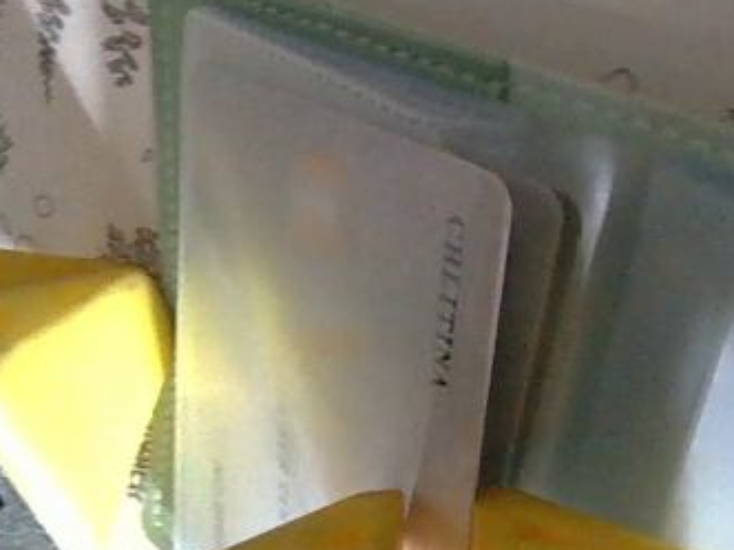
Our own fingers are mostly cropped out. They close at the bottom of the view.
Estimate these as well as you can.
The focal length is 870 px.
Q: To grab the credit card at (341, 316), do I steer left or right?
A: left
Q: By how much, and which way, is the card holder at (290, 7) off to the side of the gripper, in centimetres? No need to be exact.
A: left: 2
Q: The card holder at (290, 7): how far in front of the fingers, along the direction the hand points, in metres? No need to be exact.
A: 0.05
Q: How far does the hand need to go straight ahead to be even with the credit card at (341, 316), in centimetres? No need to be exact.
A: 2
